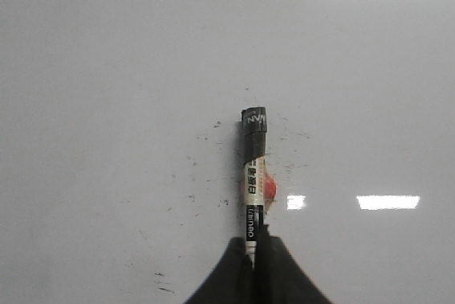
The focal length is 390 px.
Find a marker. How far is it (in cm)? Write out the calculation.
Position in the image: (253, 116)
Endpoints: (243, 184), (264, 184)
Size in the image = 264 - 243 = 21 px
True size ≈ 1.7 cm
Distance from the camera = focal length × true size / size in the image = 390 × 1.7 / 21 = 31.6 cm
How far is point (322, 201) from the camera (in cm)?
33.8
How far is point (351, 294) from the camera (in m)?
0.33
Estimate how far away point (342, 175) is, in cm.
34.1
